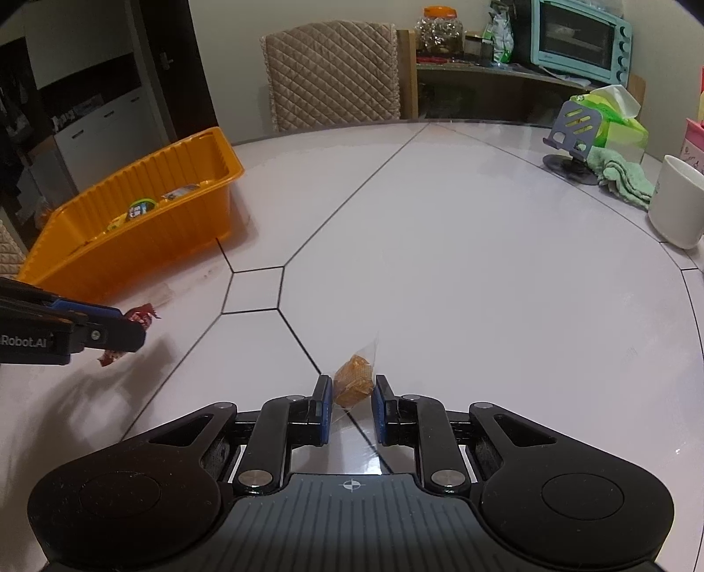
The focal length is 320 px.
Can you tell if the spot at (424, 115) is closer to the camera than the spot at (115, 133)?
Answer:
yes
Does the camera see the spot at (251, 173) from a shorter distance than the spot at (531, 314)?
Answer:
no
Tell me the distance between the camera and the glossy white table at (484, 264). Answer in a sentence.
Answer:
Along the camera's viewing axis, the glossy white table at (484, 264) is 0.242 m out.
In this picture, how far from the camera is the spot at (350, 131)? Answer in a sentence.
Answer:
The spot at (350, 131) lies at roughly 0.472 m from the camera.
